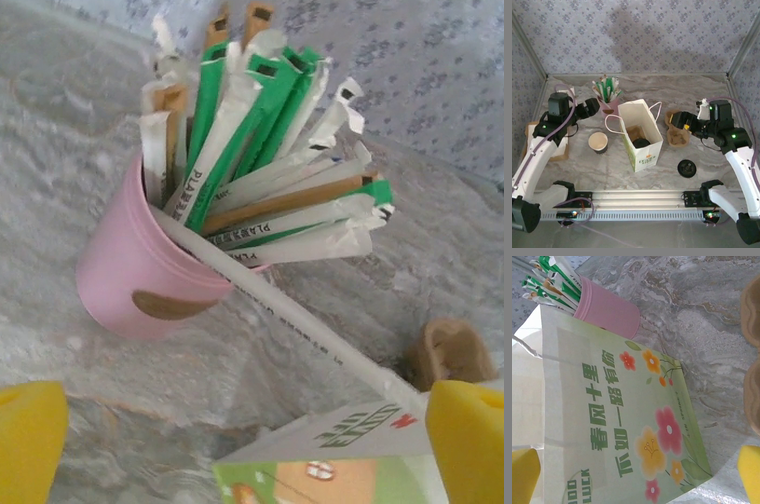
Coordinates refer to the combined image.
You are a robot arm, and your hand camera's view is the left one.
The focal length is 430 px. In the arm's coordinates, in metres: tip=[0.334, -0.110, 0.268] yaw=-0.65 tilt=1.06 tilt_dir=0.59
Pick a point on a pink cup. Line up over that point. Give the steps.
Pink cup: pixel (132, 278)
Where the gripper would land: (59, 460)
Gap right in the image ~ 0.007 m
Gap up in the image ~ 0.095 m
Image right, in the arm's axes = (cos(yaw), sin(yaw)) = (cos(-0.65), sin(-0.65)) = (0.796, -0.605)
Image up, in the arm's axes = (-sin(yaw), cos(yaw)) = (0.605, 0.796)
Move = gap right * image right + gap up * image up = 0.007 * (0.796, -0.605) + 0.095 * (0.605, 0.796) = (0.063, 0.071) m
New position = tip + move = (0.334, -0.110) + (0.063, 0.071) = (0.397, -0.039) m
Distance to move = sqrt(0.063**2 + 0.071**2) = 0.095 m
Lined up before moving (within 0.02 m)? 0.095 >= 0.02, so no
